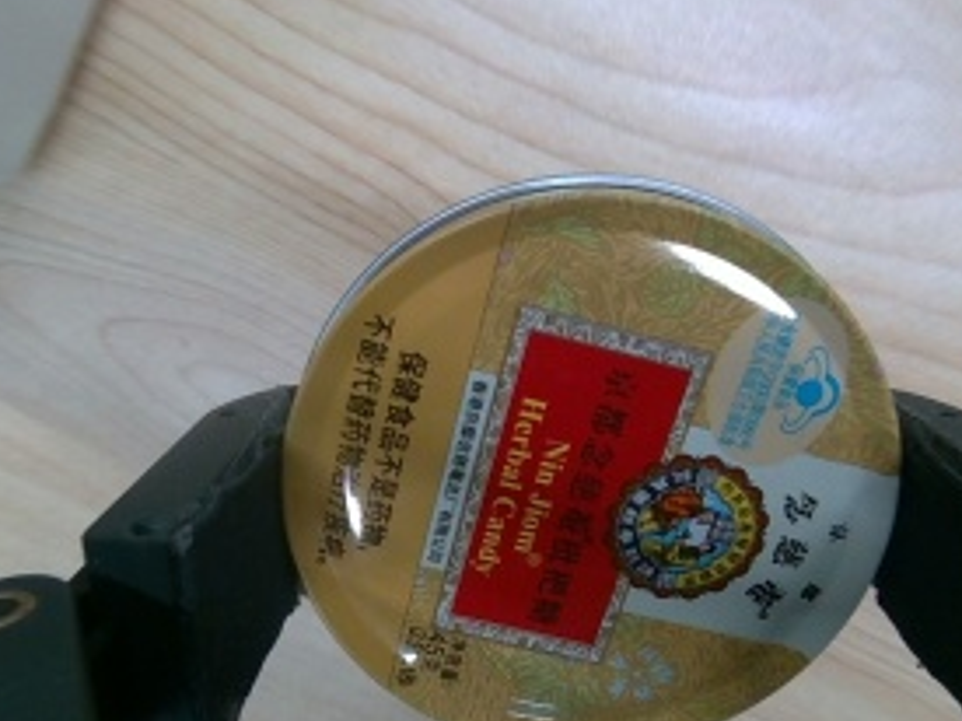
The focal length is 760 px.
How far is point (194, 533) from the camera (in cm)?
6.7
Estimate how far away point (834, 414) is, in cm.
8.3
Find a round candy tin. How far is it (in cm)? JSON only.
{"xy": [592, 435], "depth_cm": 8.3}
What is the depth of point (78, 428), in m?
0.18
